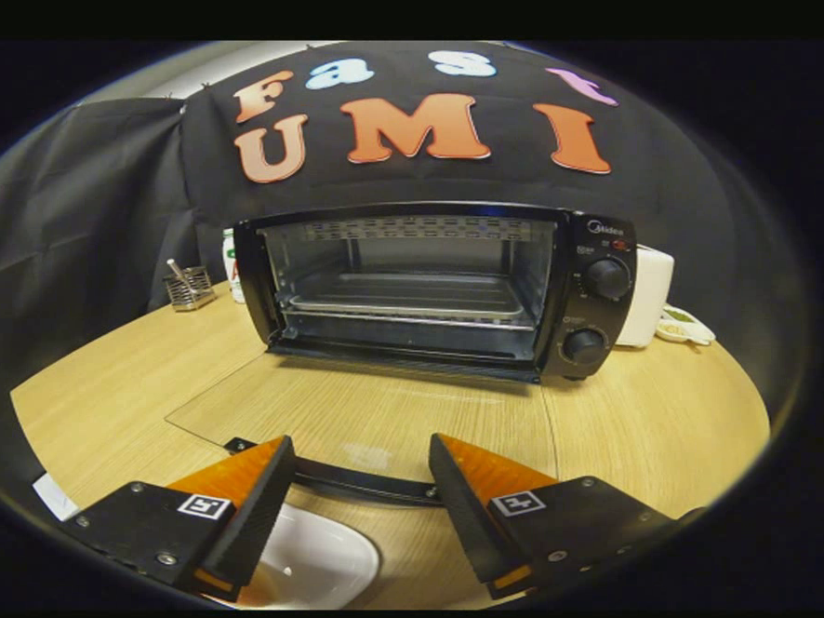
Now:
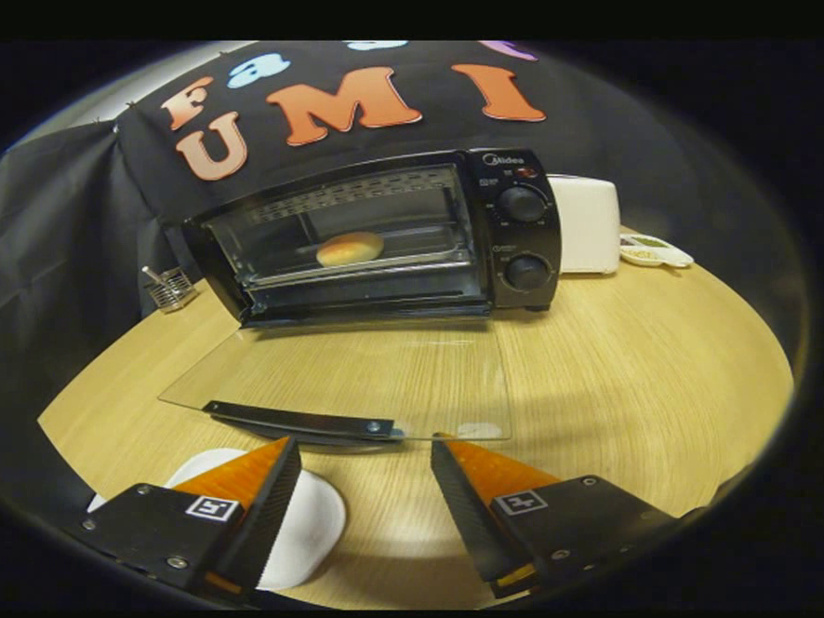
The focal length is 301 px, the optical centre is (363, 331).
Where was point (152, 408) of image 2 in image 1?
[146, 417]
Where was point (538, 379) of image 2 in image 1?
[572, 450]
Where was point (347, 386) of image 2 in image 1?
[381, 436]
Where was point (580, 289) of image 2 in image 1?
[613, 361]
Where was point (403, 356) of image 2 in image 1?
[443, 411]
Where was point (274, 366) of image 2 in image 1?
[299, 398]
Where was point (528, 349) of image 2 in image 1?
[563, 418]
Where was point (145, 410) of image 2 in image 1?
[141, 414]
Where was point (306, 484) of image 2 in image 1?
[333, 539]
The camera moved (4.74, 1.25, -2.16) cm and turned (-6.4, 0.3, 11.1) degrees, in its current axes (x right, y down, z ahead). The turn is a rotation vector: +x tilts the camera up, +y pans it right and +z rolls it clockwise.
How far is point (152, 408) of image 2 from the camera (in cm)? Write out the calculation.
Same point in image 1: (146, 417)
Lens distortion: too large to triangulate
Depth ≈ 32.8 cm
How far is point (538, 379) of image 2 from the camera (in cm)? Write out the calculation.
Same point in image 1: (572, 450)
Lens distortion: too large to triangulate
Depth ≈ 22.3 cm
